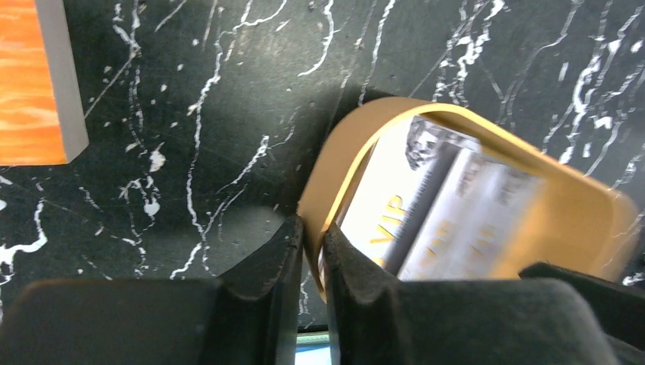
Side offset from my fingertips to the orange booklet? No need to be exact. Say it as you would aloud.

Left: eight centimetres

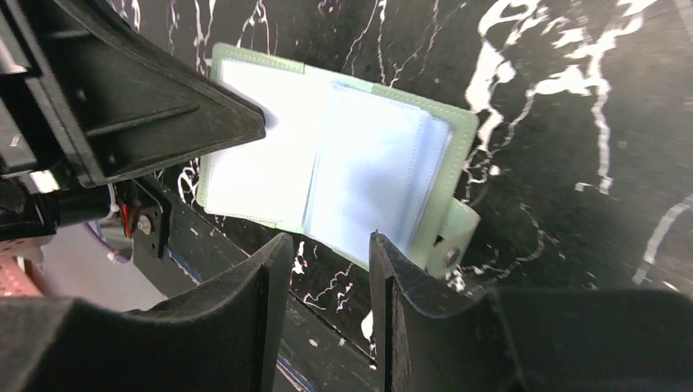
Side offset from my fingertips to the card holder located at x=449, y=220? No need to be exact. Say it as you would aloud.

Right: six centimetres

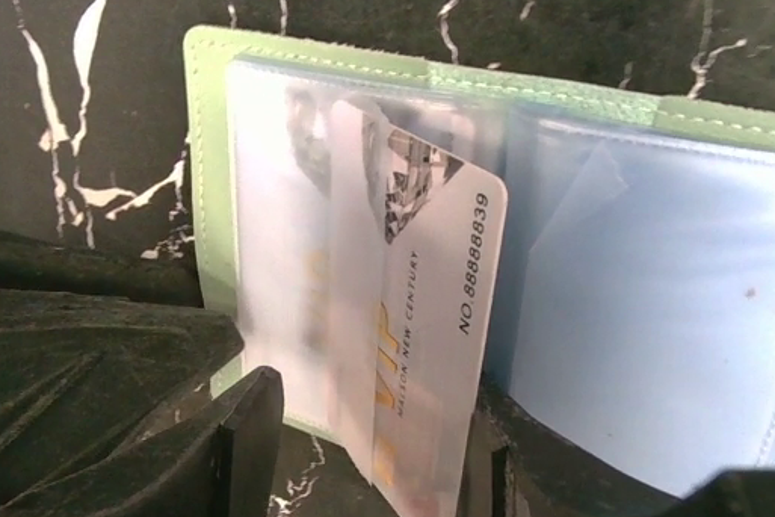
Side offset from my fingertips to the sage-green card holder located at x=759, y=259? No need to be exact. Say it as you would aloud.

Right: seven centimetres

